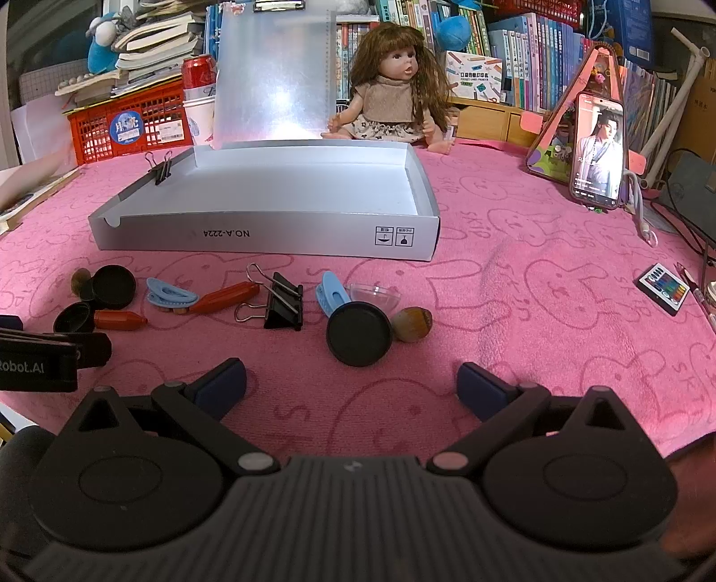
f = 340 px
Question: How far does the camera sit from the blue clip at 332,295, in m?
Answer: 0.186m

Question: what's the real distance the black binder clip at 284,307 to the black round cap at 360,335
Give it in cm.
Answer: 4.6cm

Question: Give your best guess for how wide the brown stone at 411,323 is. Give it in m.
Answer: 0.022m

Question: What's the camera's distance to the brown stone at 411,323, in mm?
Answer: 171mm

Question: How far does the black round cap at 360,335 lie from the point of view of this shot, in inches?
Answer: 6.5in

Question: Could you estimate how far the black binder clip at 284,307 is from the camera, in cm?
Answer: 18.1cm

